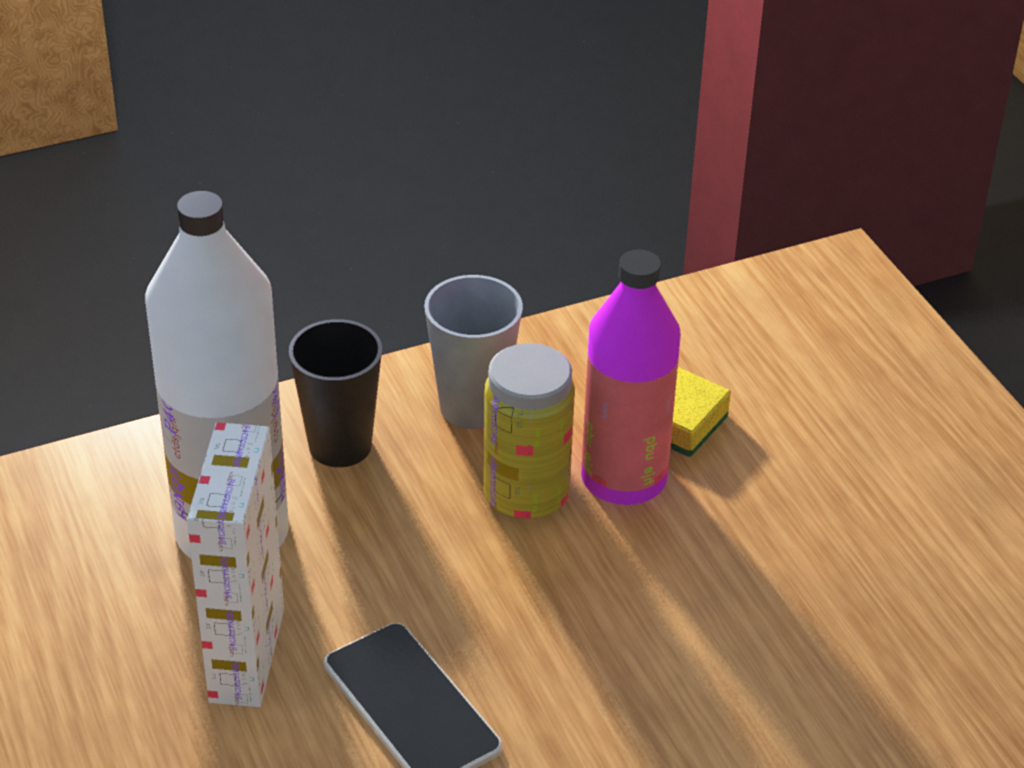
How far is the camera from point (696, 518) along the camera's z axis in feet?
5.438

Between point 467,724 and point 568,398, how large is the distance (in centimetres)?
26.0

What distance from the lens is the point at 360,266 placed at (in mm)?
3380

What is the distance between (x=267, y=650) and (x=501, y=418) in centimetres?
24.4

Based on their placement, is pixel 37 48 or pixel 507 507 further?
pixel 37 48

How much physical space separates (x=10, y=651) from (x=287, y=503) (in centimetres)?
24.5

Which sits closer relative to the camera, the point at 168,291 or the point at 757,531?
the point at 168,291

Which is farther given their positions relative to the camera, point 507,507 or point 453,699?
point 507,507

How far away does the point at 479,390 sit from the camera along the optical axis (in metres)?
1.695

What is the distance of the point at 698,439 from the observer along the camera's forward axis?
1.706 metres

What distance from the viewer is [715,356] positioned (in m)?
1.802

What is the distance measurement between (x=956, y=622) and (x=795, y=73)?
151.7 centimetres

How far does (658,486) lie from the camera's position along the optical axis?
1.670 meters

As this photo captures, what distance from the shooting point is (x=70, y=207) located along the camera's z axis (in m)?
3.481

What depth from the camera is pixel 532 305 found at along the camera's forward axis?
130.50 inches

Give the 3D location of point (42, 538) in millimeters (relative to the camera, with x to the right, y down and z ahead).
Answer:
(-360, 119, 1628)

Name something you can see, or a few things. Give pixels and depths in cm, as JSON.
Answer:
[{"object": "cup", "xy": [341, 399], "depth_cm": 163.3}, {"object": "phone", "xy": [411, 701], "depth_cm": 150.5}]

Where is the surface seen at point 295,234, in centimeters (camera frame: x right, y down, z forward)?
(-35.1, -24.2, 343.8)
